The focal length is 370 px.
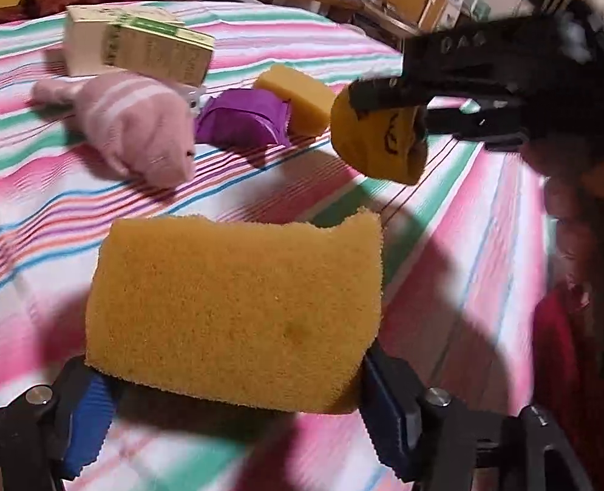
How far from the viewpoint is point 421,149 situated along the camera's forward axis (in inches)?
8.46

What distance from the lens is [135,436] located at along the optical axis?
10.0 cm

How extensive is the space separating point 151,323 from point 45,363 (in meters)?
0.060

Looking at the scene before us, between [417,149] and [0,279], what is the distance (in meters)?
0.225

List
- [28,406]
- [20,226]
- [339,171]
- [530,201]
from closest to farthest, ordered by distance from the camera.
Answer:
[28,406] → [20,226] → [339,171] → [530,201]

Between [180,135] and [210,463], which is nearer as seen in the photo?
[210,463]

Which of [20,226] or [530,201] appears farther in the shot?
[530,201]

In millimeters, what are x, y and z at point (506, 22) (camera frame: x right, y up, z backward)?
(82, 80, -108)

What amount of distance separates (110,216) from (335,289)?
4.74 inches

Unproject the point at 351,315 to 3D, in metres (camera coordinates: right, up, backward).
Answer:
(0.012, -0.017, -0.090)

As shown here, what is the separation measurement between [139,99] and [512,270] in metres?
0.283

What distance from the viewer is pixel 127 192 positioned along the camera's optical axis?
6.82 inches

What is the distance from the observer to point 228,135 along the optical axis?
230mm

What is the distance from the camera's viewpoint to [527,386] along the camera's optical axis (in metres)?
0.189

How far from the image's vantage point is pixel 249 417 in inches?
4.75

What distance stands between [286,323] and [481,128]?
0.608 ft

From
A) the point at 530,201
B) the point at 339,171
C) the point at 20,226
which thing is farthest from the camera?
the point at 530,201

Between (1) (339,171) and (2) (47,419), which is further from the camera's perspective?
(1) (339,171)

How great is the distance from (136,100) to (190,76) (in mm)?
67

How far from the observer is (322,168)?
26.0 cm

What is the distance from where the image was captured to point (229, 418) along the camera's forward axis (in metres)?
0.118

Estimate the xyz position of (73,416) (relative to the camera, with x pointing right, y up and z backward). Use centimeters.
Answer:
(-4.8, -3.9, -6.4)

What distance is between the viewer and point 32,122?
179 millimetres
